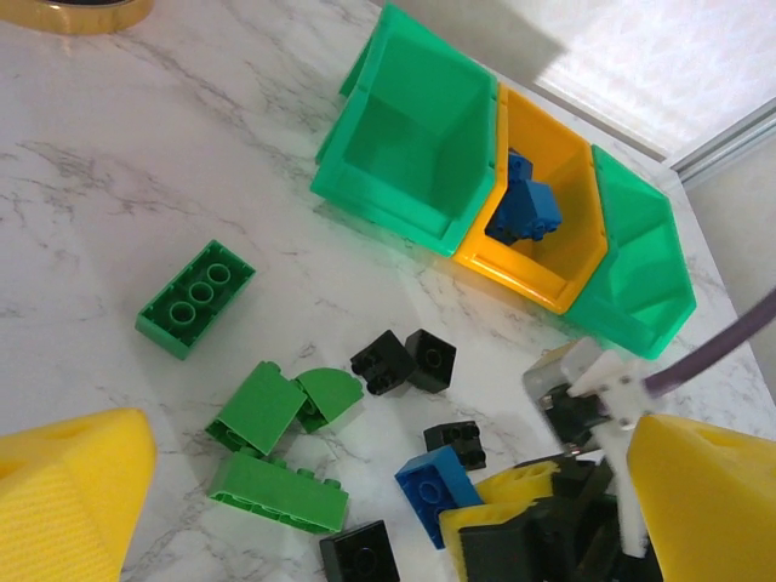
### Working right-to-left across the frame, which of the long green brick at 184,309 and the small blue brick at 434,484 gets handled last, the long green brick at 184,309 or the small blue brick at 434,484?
The long green brick.

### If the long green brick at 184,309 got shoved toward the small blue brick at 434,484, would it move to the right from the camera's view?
Yes.

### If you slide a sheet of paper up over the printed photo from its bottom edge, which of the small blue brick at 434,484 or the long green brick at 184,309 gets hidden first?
The small blue brick.

